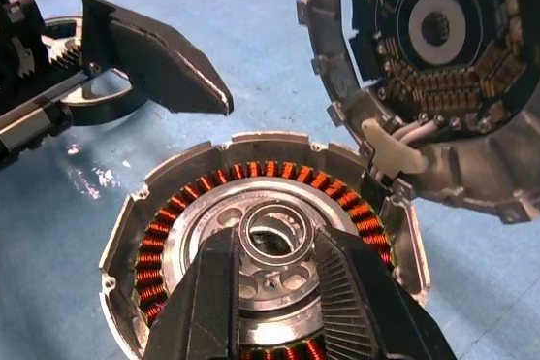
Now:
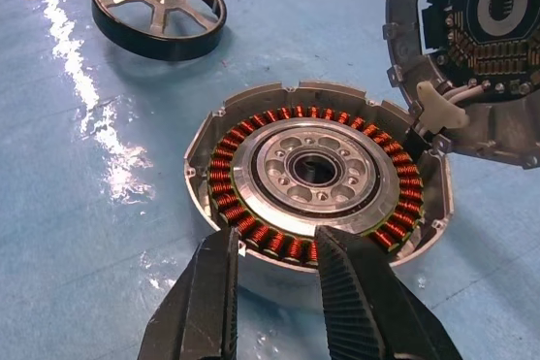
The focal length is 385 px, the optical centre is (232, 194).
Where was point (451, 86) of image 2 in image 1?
[400, 123]
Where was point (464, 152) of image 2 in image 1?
[431, 198]
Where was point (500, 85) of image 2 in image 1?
[456, 120]
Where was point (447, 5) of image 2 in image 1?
[375, 31]
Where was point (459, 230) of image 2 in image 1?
[444, 276]
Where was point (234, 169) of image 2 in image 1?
[164, 264]
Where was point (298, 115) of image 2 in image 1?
[236, 177]
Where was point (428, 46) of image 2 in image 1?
[364, 78]
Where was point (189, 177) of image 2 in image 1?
[109, 290]
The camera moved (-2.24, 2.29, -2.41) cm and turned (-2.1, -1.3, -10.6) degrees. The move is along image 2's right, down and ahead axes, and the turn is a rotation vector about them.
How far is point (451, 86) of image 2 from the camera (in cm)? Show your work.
Same point in image 1: (400, 123)
Lens distortion: small
With the camera's turn undone = (400, 123) rotated by (2.1, 1.3, 10.6) degrees = (423, 141)
Parallax in y = 141 - 86 = 55 px
Pixels from centre = 141 - 194 = -53 px
Depth = (focal length × move down - pixels from centre × move ahead) / parallax = (385 × 2.29 - (-53) × (-2.41)) / 55 = (881.65 - 127.73) / 55 = 753.92 / 55 = 13.7 cm
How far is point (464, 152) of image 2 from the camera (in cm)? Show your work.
Same point in image 1: (431, 198)
Lens distortion: small
With the camera's turn undone = (431, 198) rotated by (2.1, 1.3, 10.6) degrees = (439, 222)
Parallax in y = 222 - 152 = 70 px
Pixels from centre = 222 - 194 = 28 px
Depth = (focal length × move down - pixels from centre × move ahead) / parallax = (385 × 2.29 - 28 × (-2.41)) / 70 = (881.65 - (-67.48)) / 70 = 949.13 / 70 = 13.6 cm
